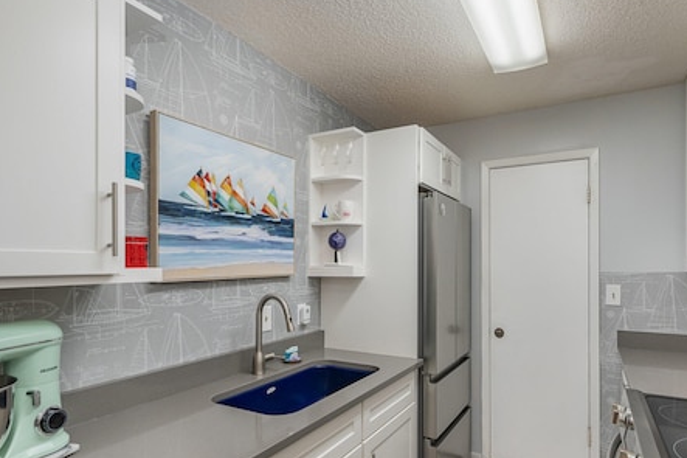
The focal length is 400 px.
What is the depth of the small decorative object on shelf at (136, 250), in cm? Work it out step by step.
Opposite edges: (136, 236), (136, 268)
True size ≈ 9.9 cm
Size in pixels = 268 - 236 = 32 px
Distance from the camera = focal length × true size / size in pixels = 400 × 9.9 / 32 = 123.8 cm
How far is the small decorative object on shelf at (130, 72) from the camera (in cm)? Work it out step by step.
Opposite edges: (129, 56), (131, 90)
True size ≈ 10.2 cm
Size in pixels = √((131 - 129)² + (90 - 56)²) = 34 px
Distance from the camera = focal length × true size / size in pixels = 400 × 10.2 / 34 = 120.0 cm
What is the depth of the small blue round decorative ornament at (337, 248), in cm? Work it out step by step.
Opposite edges: (344, 233), (333, 262)
True size ≈ 17.1 cm
Size in pixels = √((344 - 333)² + (262 - 233)²) = 31 px
Distance from the camera = focal length × true size / size in pixels = 400 × 17.1 / 31 = 220.6 cm
